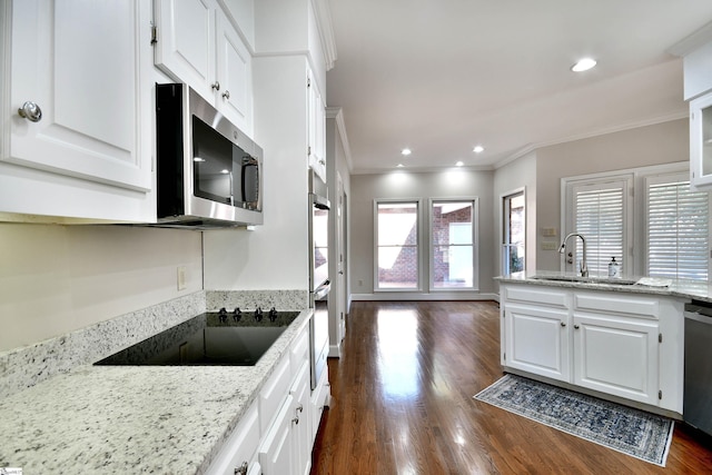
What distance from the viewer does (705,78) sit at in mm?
2215

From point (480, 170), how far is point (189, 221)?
19.7 feet

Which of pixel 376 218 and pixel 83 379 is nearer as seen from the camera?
pixel 83 379

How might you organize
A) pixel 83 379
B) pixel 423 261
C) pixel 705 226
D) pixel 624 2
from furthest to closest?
pixel 423 261 → pixel 705 226 → pixel 624 2 → pixel 83 379

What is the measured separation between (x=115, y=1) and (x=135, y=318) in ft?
3.48

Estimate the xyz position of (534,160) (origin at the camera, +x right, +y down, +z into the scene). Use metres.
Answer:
(2.69, -1.16, 4.71)

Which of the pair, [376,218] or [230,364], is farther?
[376,218]

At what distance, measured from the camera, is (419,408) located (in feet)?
7.61

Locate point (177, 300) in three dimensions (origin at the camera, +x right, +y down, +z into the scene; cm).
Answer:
(-86, 31, 151)

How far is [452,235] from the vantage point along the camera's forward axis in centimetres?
626

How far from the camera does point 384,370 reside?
9.77 ft

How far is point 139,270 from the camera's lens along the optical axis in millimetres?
1290

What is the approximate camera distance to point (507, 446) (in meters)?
1.89

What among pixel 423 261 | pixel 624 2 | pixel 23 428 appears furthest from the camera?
pixel 423 261

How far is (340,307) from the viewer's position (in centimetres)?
369

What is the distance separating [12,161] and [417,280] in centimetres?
606

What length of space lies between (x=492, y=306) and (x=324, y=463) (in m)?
4.74

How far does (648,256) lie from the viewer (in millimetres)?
3740

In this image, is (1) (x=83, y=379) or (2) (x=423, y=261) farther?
(2) (x=423, y=261)

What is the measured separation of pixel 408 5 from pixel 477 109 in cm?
186

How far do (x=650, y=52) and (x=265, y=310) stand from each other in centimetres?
338

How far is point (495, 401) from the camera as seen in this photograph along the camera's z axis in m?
2.41

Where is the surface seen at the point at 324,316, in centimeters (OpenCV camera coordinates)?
(-21, 52, 208)
